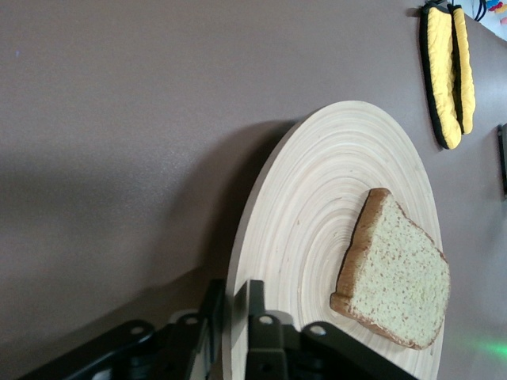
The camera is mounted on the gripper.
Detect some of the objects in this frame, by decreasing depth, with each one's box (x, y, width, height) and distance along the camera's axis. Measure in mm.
- yellow black fabric pouch: [420, 2, 55, 147]; 515 mm
- bread slice: [330, 188, 120, 161]; 275 mm

